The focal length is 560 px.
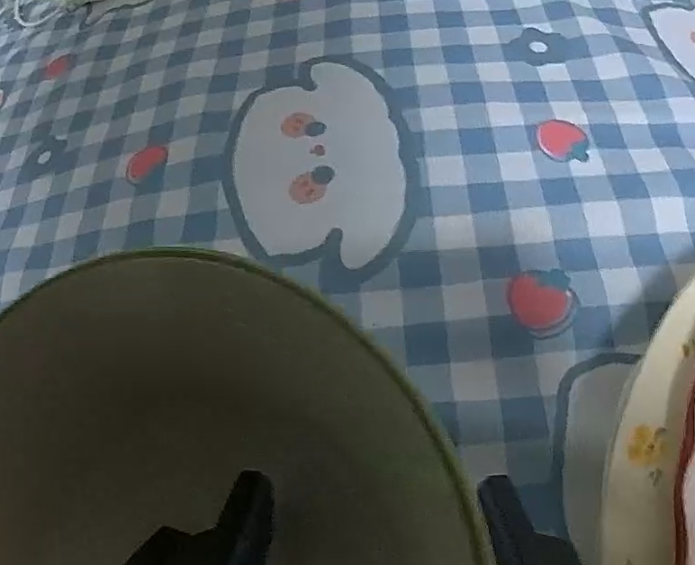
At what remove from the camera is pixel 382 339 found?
7.58 inches

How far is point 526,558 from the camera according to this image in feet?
0.257

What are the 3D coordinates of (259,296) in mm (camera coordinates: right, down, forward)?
(-15, 2, 93)

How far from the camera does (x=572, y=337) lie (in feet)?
0.592

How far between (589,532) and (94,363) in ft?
0.495

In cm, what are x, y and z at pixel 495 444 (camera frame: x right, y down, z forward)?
(4.8, 5.2, 16.9)

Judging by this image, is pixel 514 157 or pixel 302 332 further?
pixel 514 157

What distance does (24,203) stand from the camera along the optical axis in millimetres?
260

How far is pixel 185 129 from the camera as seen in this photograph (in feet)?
0.843

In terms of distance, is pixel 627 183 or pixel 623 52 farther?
pixel 623 52

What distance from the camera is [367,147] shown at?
0.232m

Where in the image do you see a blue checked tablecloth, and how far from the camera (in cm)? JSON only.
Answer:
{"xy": [467, 90], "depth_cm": 24.0}

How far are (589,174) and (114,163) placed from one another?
0.720ft

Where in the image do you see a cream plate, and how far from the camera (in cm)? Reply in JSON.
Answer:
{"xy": [643, 451], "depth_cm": 12.1}

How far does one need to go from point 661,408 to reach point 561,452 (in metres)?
0.048

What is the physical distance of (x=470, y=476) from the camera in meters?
0.166

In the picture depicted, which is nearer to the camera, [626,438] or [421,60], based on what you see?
[626,438]

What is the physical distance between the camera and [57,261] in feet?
0.774

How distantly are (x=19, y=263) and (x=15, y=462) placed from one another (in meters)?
0.165
